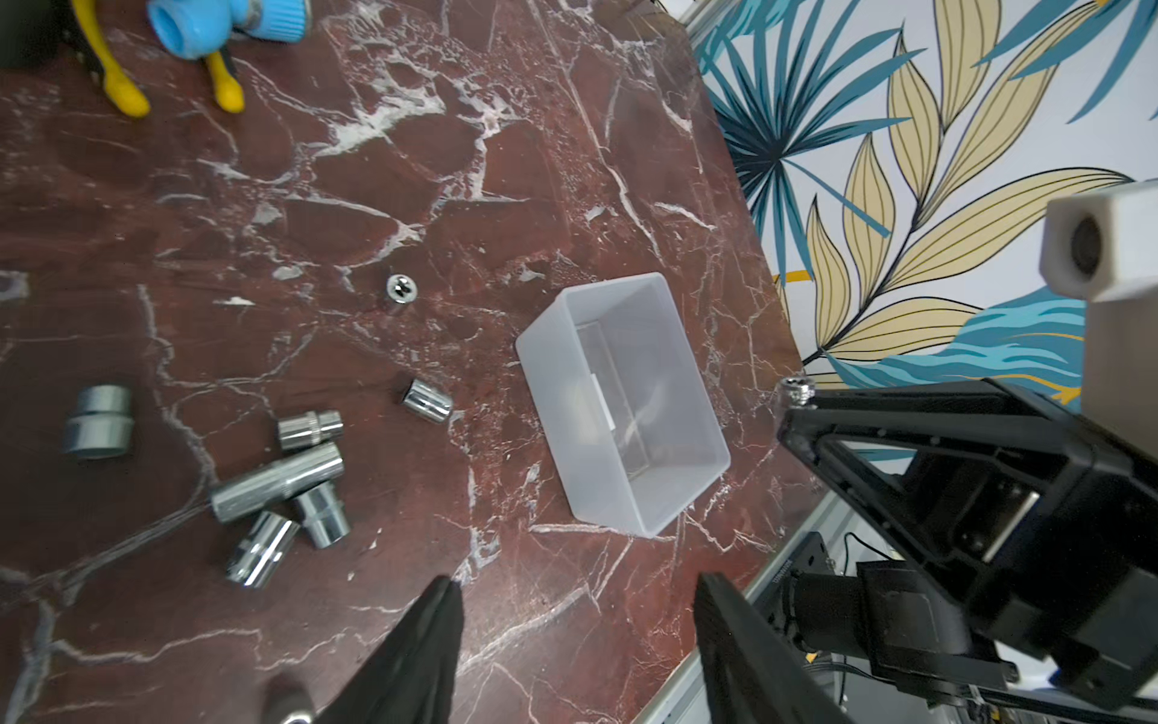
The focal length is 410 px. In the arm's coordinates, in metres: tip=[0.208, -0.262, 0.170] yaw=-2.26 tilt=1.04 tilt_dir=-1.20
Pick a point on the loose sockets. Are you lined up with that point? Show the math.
Loose sockets: pixel (277, 482)
Going straight down, the gripper lands at: (378, 561)
Error right in the image ≈ -0.051 m
Error up in the image ≈ 0.032 m
Image right, in the arm's axes = (cos(yaw), sin(yaw)) = (cos(-2.26), sin(-2.26)) = (-0.636, -0.772)
Image up, in the arm's axes = (-sin(yaw), cos(yaw)) = (0.772, -0.636)
Move = error right × image right + error up × image up = -0.051 × (-0.636, -0.772) + 0.032 × (0.772, -0.636) = (0.057, 0.019) m
Goal = tip + move = (0.208, -0.262) + (0.057, 0.019) = (0.265, -0.243) m
Distance to move = √(0.057² + 0.019²) = 0.060 m
Lined up (within 0.02 m)? 0.060 ≥ 0.02, so no
